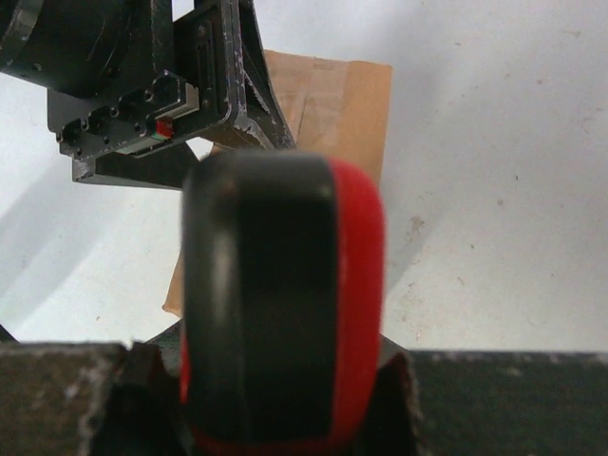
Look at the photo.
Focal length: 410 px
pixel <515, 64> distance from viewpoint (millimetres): 402
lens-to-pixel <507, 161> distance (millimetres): 362
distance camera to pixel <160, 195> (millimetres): 359
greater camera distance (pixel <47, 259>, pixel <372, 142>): pixel <47, 259>
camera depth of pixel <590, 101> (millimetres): 383
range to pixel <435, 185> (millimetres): 355
